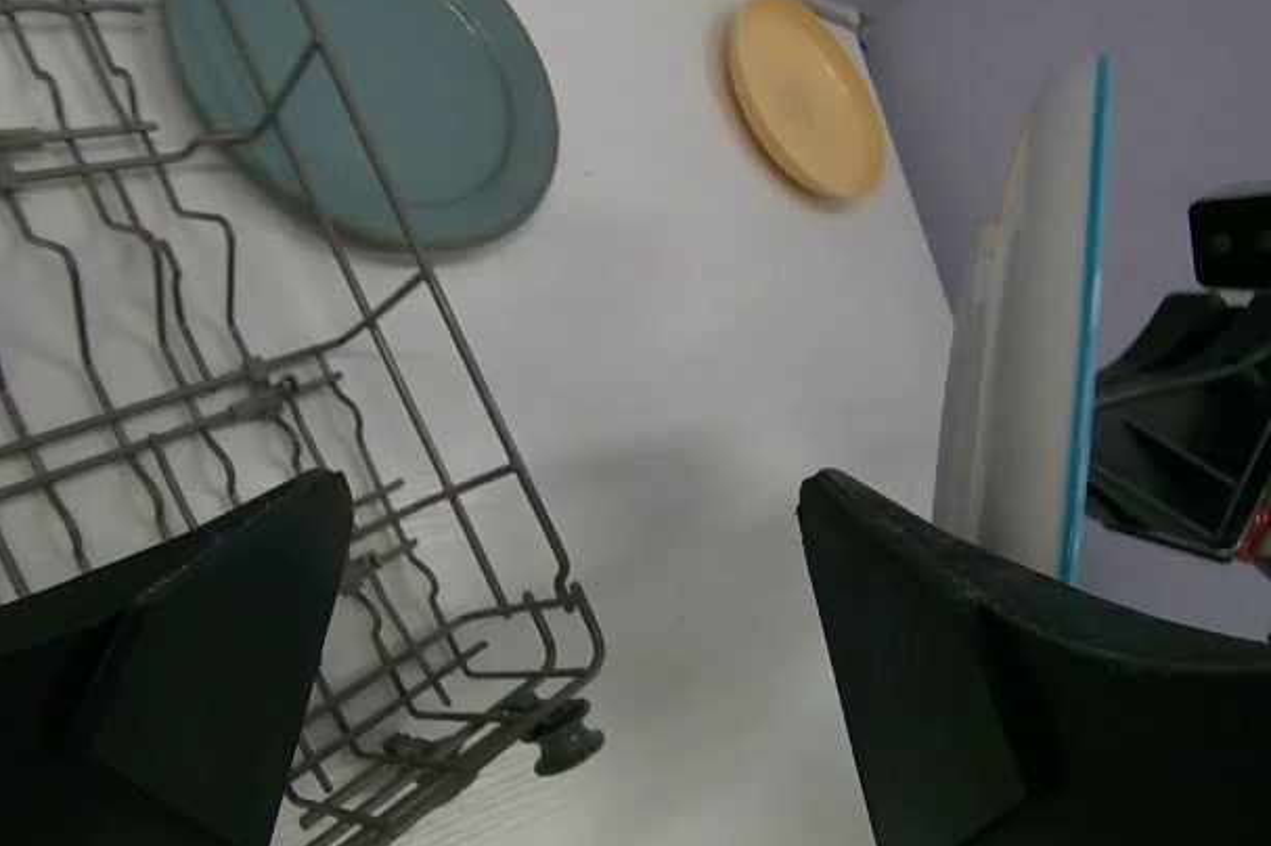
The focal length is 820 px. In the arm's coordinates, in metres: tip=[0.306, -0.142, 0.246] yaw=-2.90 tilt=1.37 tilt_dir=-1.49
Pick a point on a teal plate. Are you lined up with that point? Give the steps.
Teal plate: pixel (440, 65)
Spot straight below the gripper: (227, 633)
Error right in the image ≈ 0.056 m
Error up in the image ≈ 0.317 m
Image right, in the arm's axes = (cos(yaw), sin(yaw)) = (cos(-2.90), sin(-2.90)) = (-0.971, -0.239)
Image up, in the arm's axes = (-sin(yaw), cos(yaw)) = (0.239, -0.971)
Move = error right · image right + error up · image up = 0.056 · (-0.971, -0.239) + 0.317 · (0.239, -0.971) = (0.021, -0.321) m
New position = tip + move = (0.306, -0.142) + (0.021, -0.321) = (0.327, -0.463) m
Length of the move = √(0.021² + (-0.321)²) = 0.322 m
Lined up (within 0.02 m)? 0.322 ≥ 0.02, so no
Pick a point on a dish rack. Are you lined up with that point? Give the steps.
Dish rack: pixel (132, 371)
Spot straight below the gripper: (227, 633)
Error right in the image ≈ -0.055 m
Error up in the image ≈ 0.096 m
Image right, in the arm's axes = (cos(yaw), sin(yaw)) = (cos(-2.90), sin(-2.90)) = (-0.971, -0.239)
Image up, in the arm's axes = (-sin(yaw), cos(yaw)) = (0.239, -0.971)
Move = error right · image right + error up · image up = -0.055 · (-0.971, -0.239) + 0.096 · (0.239, -0.971) = (0.076, -0.080) m
New position = tip + move = (0.306, -0.142) + (0.076, -0.080) = (0.382, -0.222) m
Length of the move = √(0.076² + (-0.080)²) = 0.110 m
Lined up (within 0.02 m)? 0.110 ≥ 0.02, so no
